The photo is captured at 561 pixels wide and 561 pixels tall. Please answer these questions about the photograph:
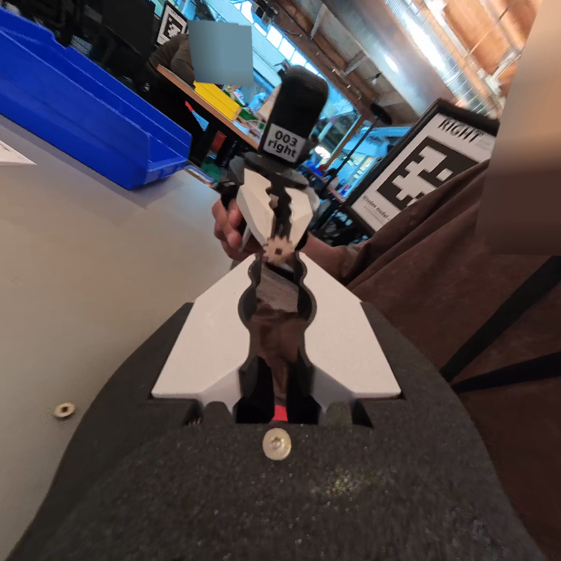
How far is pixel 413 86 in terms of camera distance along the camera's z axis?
341.2 cm

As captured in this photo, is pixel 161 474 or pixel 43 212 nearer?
pixel 161 474

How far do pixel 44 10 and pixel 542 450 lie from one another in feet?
11.647

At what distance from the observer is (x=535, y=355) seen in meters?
0.179

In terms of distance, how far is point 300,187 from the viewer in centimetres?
24.0

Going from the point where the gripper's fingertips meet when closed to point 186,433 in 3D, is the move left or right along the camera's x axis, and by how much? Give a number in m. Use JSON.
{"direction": "left", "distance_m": 0.020}

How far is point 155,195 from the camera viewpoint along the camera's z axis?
1.457 ft

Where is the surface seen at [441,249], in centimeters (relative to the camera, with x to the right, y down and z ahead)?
(18.7, -3.5, 27.3)

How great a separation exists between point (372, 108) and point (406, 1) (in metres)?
0.947

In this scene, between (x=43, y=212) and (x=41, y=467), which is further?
(x=43, y=212)

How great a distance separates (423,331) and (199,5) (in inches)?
291.42

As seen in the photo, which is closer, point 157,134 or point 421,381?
point 421,381

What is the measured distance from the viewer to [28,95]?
0.322 meters

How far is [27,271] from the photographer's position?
206 millimetres

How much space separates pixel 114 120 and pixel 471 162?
0.630 meters

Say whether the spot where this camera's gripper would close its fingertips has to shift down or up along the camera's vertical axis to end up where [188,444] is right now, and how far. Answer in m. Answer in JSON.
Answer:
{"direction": "down", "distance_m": 0.049}

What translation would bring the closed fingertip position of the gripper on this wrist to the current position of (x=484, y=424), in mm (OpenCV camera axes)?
(158, 126, 29)

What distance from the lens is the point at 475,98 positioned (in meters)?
3.035

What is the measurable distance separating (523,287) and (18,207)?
489mm

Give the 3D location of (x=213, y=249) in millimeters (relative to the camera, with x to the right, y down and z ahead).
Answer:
(-122, -57, 428)

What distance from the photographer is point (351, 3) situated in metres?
2.974

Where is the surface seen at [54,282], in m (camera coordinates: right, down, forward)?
(-0.206, 0.002, 0.214)

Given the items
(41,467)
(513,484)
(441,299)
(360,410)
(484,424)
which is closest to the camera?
(360,410)

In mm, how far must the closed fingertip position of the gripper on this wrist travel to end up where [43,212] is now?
291

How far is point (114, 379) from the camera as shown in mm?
66

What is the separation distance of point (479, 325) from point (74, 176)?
530 millimetres

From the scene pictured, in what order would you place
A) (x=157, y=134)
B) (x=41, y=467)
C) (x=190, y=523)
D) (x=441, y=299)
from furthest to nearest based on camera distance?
(x=157, y=134) → (x=441, y=299) → (x=41, y=467) → (x=190, y=523)
